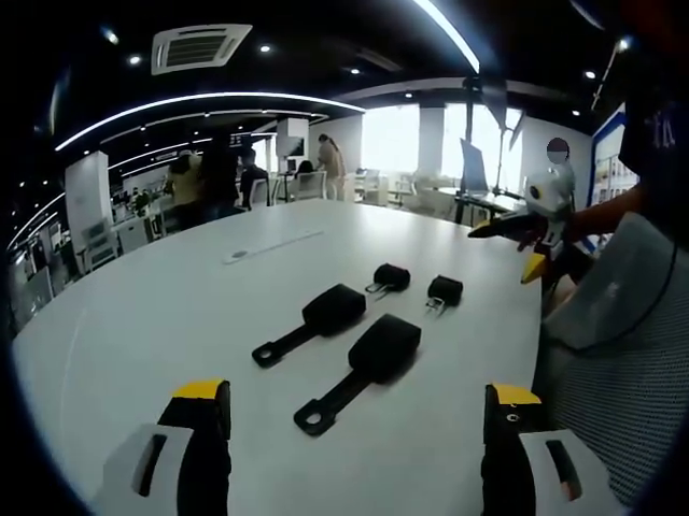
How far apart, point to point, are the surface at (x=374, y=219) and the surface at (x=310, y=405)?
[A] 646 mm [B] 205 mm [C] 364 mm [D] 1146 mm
[A] 646 mm
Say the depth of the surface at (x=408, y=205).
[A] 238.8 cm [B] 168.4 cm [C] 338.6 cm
[C] 338.6 cm
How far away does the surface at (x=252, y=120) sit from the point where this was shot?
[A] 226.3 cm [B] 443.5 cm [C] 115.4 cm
[B] 443.5 cm
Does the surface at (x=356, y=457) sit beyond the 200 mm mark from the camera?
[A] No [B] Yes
[A] No
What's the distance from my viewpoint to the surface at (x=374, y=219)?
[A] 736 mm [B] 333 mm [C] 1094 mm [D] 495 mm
[A] 736 mm
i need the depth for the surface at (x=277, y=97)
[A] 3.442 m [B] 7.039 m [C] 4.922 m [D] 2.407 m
[A] 3.442 m
